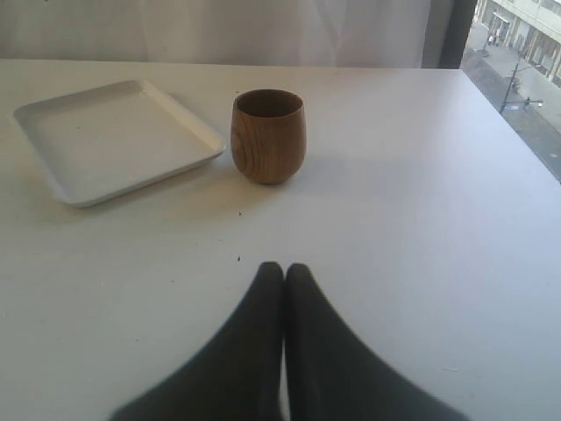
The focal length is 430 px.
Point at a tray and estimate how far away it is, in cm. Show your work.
Position in the image: (114, 140)
Edge pixels: (40, 162), (186, 109)
Size in the image = √((186 - 40)² + (162 - 109)²) = 155 px
True size ≈ 18.7 cm
Distance from the camera = focal length × true size / size in the image = 430 × 18.7 / 155 = 51.9 cm
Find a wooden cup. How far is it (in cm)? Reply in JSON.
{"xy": [268, 136], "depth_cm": 41.9}
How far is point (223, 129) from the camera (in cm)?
56.2
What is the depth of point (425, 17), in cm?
72.7
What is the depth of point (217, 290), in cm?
34.4
